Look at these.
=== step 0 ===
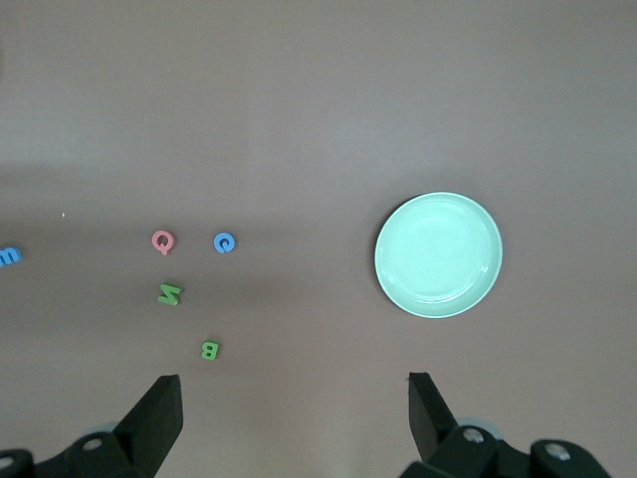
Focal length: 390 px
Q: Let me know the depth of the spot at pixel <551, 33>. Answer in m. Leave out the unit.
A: 0.569
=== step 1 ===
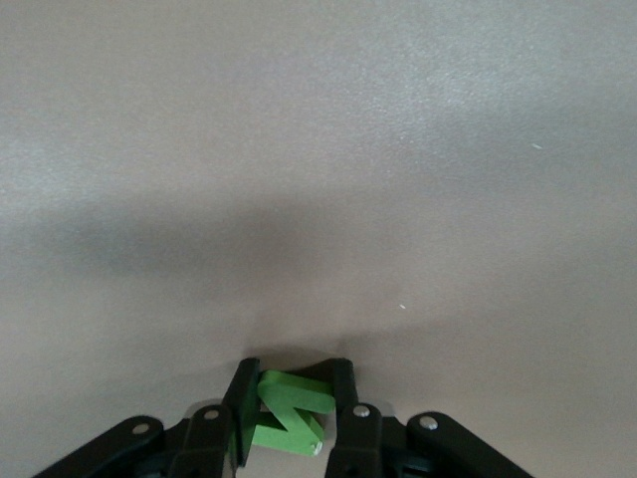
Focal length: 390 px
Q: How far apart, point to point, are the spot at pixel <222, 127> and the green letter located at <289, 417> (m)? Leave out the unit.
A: 0.114
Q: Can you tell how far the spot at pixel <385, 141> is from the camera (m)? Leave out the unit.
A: 0.142
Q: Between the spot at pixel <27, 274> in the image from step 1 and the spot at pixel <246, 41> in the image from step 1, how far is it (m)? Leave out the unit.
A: 0.121
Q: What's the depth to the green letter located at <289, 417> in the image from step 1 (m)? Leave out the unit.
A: 0.152
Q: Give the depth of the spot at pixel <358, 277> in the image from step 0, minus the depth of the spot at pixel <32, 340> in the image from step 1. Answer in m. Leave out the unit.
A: 0.471
